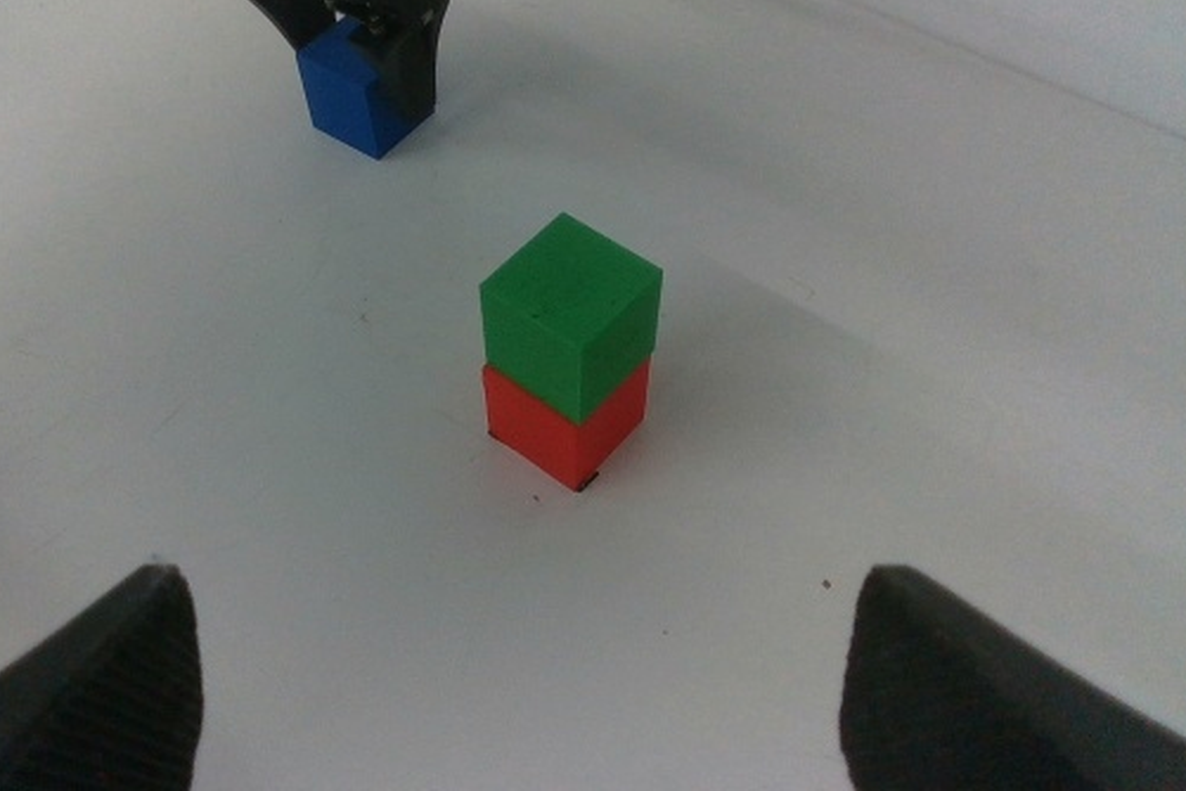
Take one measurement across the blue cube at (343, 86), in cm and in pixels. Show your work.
True span ≈ 6.8 cm
Edge pixels: (315, 38), (383, 152)
Apparent span = √((383 - 315)² + (152 - 38)²) = 133 px
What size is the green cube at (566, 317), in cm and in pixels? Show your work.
True span ≈ 6.8 cm
Edge pixels: (521, 386), (615, 244)
Apparent span = √((615 - 521)² + (386 - 244)²) = 170 px
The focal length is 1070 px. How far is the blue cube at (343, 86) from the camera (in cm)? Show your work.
Distance = focal length × true span / apparent span = 1070 × 6.8 / 133 = 54.7 cm
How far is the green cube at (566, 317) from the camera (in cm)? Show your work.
Distance = focal length × true span / apparent span = 1070 × 6.8 / 170 = 42.8 cm
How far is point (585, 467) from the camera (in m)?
0.456
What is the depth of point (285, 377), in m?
0.514
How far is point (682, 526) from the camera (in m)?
0.452
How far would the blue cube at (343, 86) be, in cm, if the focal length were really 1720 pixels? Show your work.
Distance = focal length × true span / apparent span = 1720 × 6.8 / 133 = 87.9 cm
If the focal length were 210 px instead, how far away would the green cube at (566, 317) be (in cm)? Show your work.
Distance = focal length × true span / apparent span = 210 × 6.8 / 170 = 8.4 cm
